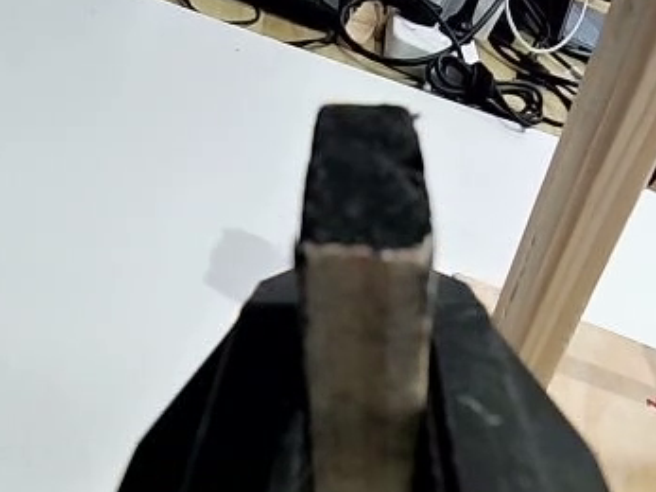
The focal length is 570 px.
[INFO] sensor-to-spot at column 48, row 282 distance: 221 mm
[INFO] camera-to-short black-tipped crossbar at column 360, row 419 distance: 63 mm
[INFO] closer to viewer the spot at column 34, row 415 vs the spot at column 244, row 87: The spot at column 34, row 415
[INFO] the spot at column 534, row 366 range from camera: 203 mm
